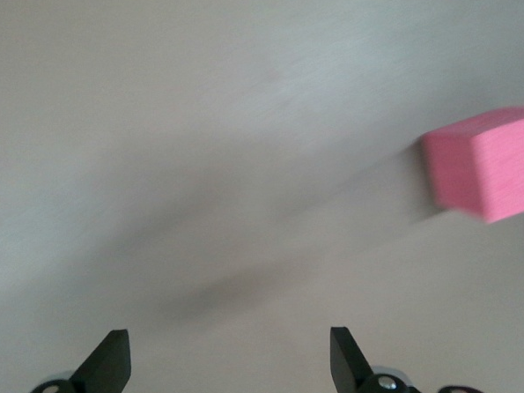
Please say if the red block at pixel 484,165 is on the left or right of the tool.
1) left 2) right
Answer: 2
would 3.3 in of forward travel leave the gripper short of the red block at pixel 484,165
1) Yes 2) No
Answer: 2
in gripper frame, up/down to the red block at pixel 484,165?
1) 3.2 in up 2) 3.2 in down
Answer: 1
